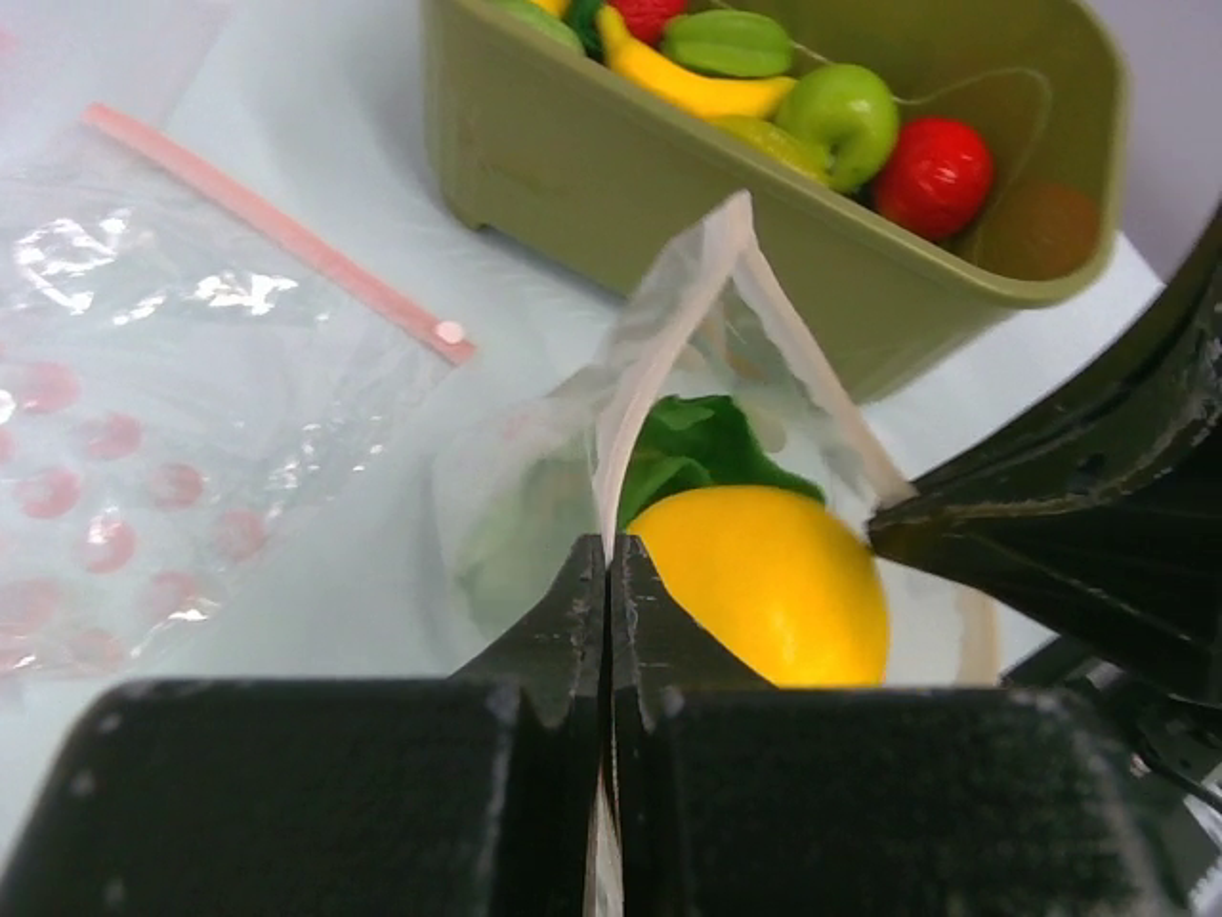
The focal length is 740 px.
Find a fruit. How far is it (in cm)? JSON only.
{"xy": [837, 109], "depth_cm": 48.3}
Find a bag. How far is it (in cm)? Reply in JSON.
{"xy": [205, 367], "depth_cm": 40.1}
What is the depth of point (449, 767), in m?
0.031
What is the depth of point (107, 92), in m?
0.454
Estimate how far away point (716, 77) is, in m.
0.508
